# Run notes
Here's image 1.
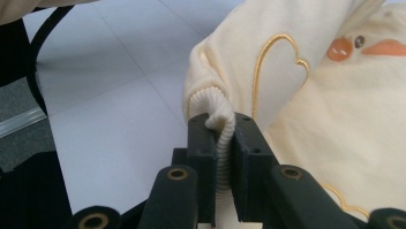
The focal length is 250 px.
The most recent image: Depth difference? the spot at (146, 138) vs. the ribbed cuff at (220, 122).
Around 12.9cm, I think.

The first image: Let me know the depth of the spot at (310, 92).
About 23.8cm.

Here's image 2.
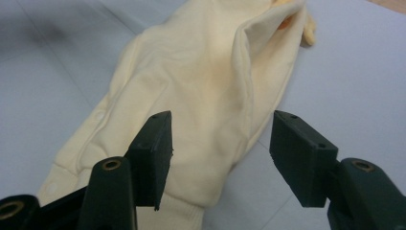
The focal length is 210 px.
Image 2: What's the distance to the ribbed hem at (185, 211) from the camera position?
The camera is 14.2cm from the ribbed hem at (185, 211).

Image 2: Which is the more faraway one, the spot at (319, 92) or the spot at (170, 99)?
The spot at (319, 92) is the more distant one.

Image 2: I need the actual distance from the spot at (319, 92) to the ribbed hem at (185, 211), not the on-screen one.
17.3cm or so.

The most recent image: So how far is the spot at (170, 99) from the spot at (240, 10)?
roughly 14.5cm

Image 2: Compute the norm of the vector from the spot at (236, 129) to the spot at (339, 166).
9.6cm

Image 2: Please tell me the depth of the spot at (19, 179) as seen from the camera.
Somewhere near 16.4cm.

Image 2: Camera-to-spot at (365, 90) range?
Somewhere near 21.2cm.

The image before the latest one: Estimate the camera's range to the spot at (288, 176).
Estimated at 7.1cm.

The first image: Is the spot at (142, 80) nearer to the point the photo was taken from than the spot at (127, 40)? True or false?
true

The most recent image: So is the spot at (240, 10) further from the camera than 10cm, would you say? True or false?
true

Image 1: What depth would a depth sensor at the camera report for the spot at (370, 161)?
19.3cm from the camera.

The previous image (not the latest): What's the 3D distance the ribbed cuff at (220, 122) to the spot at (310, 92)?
The distance is about 17.2cm.

